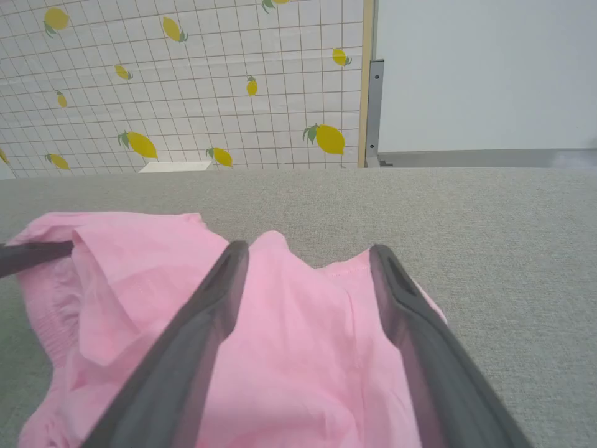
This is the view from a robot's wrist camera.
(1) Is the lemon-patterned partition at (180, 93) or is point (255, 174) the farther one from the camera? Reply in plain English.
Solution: The lemon-patterned partition at (180, 93) is farther.
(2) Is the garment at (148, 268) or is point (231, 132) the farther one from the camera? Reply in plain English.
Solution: Point (231, 132) is farther.
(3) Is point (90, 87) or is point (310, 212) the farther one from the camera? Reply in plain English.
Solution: Point (90, 87) is farther.
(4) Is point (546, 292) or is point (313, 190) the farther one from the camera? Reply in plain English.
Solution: Point (313, 190) is farther.
